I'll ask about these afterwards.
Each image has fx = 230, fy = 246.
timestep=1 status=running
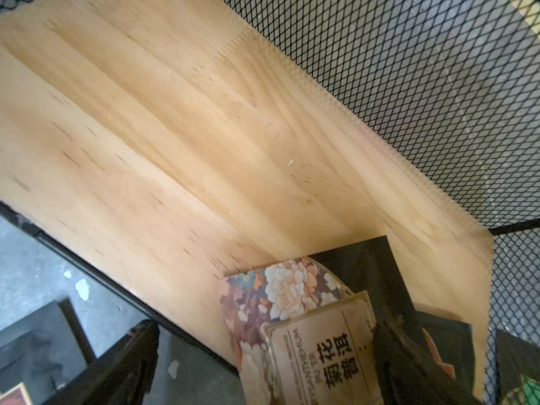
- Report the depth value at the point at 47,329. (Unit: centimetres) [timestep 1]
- Along the camera's viewing axis, the point at 47,329 is 9.3 centimeters out.
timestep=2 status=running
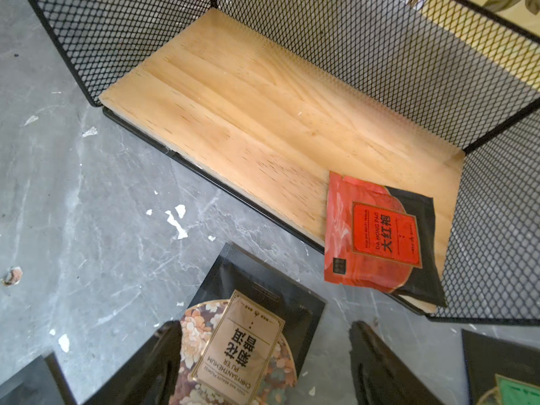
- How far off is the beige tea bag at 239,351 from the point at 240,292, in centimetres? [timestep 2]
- The distance from the point at 240,292 to the beige tea bag at 239,351 is 3.1 centimeters.
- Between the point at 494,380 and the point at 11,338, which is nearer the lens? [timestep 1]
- Of the point at 11,338 and the point at 494,380, the shallower in depth is the point at 11,338.
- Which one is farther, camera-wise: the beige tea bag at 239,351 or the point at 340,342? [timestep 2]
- Between the beige tea bag at 239,351 and the point at 340,342, the one lying at greater depth is the point at 340,342.
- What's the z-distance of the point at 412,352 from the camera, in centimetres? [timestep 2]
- The photo places the point at 412,352 at a depth of 16.0 centimeters.
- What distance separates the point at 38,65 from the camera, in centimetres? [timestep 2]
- The point at 38,65 lies at roughly 19.0 centimeters from the camera.
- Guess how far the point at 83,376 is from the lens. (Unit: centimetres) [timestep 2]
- The photo places the point at 83,376 at a depth of 12.1 centimeters.
